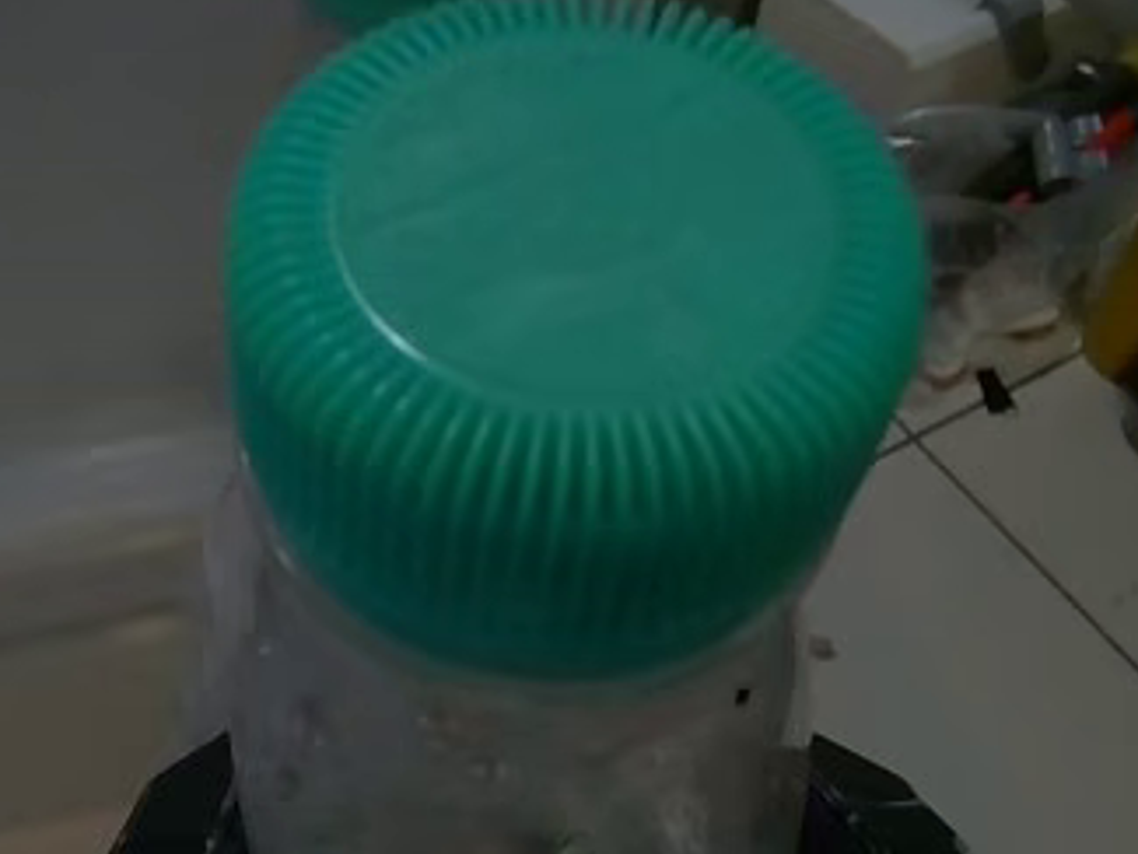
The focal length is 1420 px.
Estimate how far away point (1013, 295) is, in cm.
89.3
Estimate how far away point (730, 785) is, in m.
0.080
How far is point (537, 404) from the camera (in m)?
0.062
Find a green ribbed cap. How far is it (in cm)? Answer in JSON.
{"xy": [579, 264], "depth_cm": 6.7}
